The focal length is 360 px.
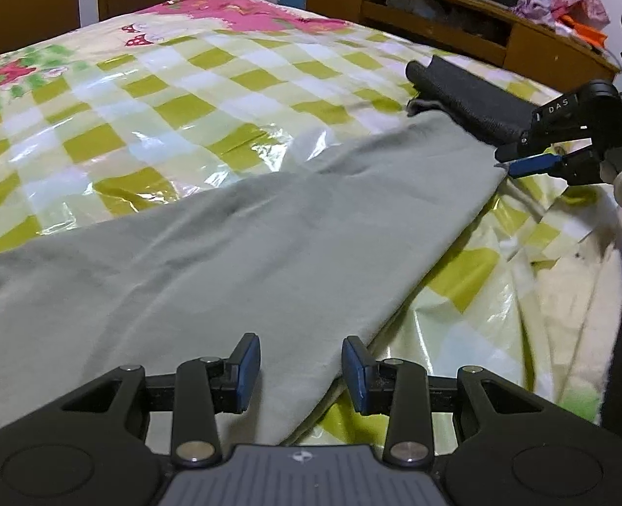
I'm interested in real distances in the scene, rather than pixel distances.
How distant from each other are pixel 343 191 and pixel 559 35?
3.673 feet

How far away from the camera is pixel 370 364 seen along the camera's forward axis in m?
0.109

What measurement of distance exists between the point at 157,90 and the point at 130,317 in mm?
344

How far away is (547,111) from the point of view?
0.249 meters

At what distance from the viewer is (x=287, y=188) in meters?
0.268

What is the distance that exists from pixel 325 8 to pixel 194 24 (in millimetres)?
980

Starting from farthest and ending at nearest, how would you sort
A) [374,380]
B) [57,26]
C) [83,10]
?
[83,10] > [57,26] > [374,380]

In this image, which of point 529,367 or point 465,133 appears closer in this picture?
point 529,367

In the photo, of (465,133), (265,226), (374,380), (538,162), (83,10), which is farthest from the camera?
(83,10)

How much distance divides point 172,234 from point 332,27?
0.806m

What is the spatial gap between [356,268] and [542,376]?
0.127 metres

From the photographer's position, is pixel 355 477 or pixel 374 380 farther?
pixel 374 380

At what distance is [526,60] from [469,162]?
963 millimetres

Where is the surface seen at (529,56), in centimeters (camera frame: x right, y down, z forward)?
(71.7, -63.8, 89.3)

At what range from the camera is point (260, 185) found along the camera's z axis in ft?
0.871

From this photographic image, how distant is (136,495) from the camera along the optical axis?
0.142 feet

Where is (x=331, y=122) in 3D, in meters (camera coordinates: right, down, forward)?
(0.021, -0.136, 0.361)

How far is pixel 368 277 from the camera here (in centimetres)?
21.2

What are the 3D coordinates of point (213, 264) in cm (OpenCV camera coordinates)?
(-5.8, 0.7, 21.0)

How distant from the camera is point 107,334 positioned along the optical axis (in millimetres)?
169

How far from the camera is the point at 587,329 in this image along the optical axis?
0.545 feet

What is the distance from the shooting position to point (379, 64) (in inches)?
21.53

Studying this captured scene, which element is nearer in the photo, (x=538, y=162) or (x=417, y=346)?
(x=417, y=346)
